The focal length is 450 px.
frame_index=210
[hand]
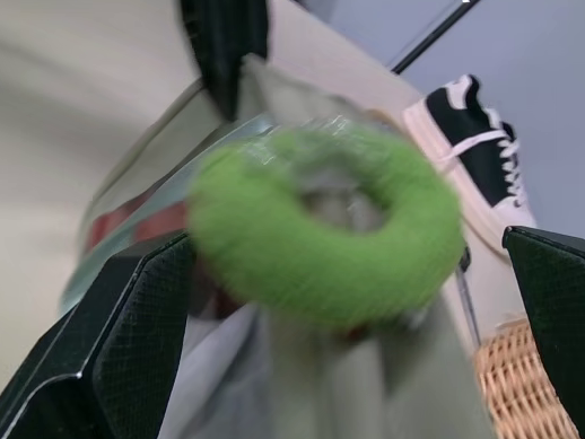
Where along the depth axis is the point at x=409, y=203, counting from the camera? Approx. 11.3 cm.
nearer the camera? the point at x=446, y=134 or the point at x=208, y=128 The point at x=208, y=128.
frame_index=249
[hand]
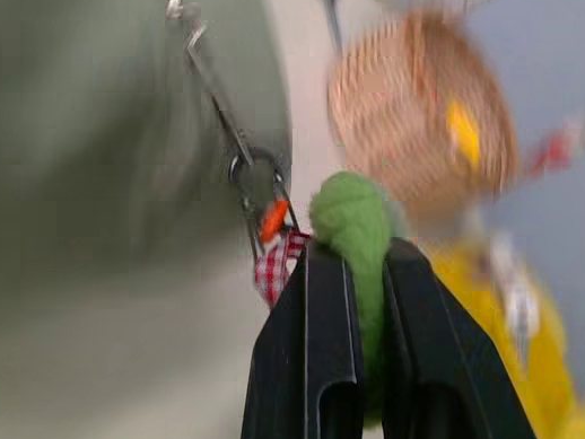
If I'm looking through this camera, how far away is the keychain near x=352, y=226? Approx. 8.1 cm.
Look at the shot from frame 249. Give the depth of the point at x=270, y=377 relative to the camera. Approx. 6.1 cm.
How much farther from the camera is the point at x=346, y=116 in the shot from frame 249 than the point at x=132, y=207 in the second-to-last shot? 15.8 cm.
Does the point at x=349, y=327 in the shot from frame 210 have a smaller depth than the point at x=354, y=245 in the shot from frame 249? No.
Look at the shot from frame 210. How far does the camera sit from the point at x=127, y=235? Approx. 15.0 cm.
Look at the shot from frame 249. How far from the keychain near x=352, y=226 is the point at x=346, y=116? Approx. 29.7 cm.
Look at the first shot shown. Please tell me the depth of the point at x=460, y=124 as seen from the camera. Approx. 58.7 cm.
